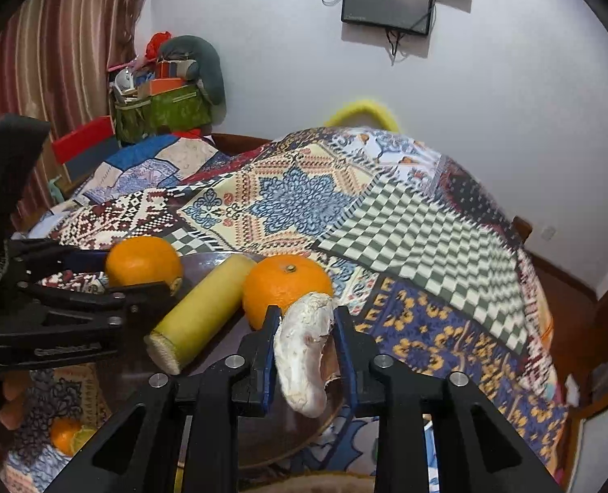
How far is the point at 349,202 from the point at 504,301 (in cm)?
23.1

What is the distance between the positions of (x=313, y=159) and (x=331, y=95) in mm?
977

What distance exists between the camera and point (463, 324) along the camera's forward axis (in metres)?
0.19

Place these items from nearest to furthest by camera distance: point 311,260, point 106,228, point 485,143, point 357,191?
1. point 311,260
2. point 106,228
3. point 357,191
4. point 485,143

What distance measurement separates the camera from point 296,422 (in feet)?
0.38

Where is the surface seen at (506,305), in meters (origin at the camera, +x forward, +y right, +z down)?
(0.205, 0.223, 0.063)

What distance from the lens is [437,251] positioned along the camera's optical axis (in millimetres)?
263

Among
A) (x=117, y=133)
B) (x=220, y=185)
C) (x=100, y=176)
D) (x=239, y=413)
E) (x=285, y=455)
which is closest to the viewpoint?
(x=239, y=413)

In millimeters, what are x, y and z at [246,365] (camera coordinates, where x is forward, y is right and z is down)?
(75, -19, 39)

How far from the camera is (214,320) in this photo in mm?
158

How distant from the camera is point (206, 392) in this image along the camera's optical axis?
0.06m

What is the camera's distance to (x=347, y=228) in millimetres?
287

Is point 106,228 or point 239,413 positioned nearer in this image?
point 239,413

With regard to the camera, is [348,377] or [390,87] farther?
[390,87]

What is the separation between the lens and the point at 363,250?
9.83 inches

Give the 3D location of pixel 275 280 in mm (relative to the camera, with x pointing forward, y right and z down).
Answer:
(162, -19, 22)

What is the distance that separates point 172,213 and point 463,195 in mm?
436

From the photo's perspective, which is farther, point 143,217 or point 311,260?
point 143,217

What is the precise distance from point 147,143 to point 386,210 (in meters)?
0.90

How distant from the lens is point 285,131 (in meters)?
1.33

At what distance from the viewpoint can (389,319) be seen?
18.5 centimetres

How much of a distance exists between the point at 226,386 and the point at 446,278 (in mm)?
223

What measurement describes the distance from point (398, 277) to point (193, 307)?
17.3 centimetres
